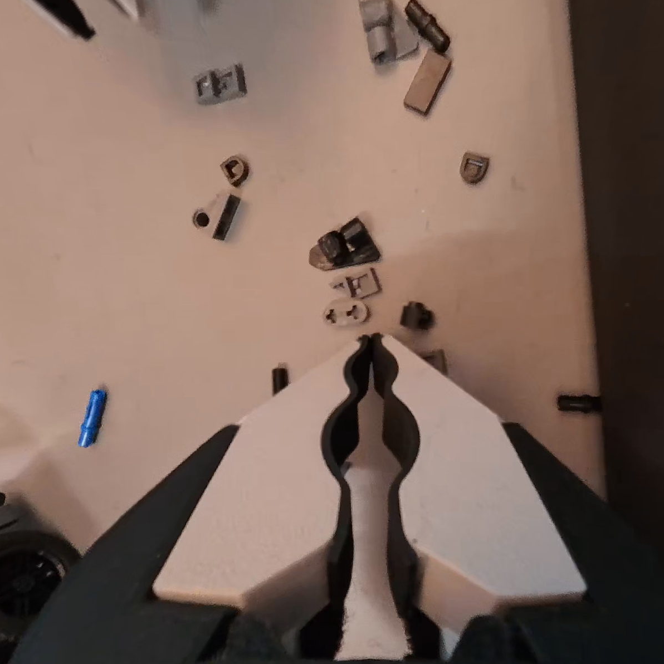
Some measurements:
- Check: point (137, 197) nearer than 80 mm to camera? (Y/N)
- N
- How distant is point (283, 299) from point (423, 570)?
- 114 mm
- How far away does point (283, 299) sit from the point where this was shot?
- 163 mm
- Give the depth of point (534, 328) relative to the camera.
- 139 mm
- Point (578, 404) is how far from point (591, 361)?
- 15 mm
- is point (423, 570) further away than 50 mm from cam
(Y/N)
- Y
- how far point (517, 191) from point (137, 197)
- 132 mm
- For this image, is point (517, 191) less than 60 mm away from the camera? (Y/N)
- N
